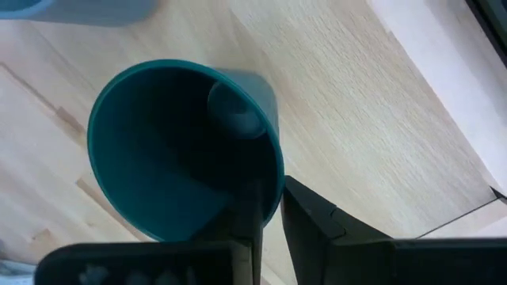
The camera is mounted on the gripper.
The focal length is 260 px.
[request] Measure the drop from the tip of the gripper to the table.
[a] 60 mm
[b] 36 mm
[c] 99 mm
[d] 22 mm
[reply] c
